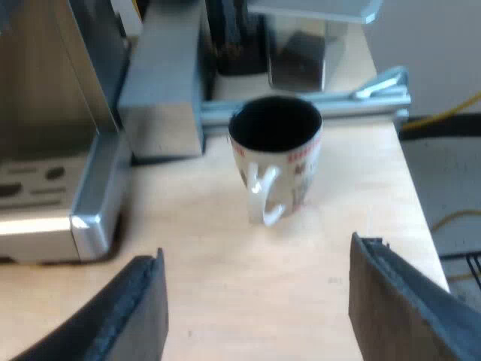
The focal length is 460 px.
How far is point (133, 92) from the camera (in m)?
0.49
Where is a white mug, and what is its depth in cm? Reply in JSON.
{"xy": [277, 153], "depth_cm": 37.4}
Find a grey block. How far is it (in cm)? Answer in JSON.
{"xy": [161, 83], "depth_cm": 49.9}
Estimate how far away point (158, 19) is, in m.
0.61
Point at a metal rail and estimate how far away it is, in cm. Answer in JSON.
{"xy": [354, 98], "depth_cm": 52.9}
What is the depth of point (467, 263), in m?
1.31
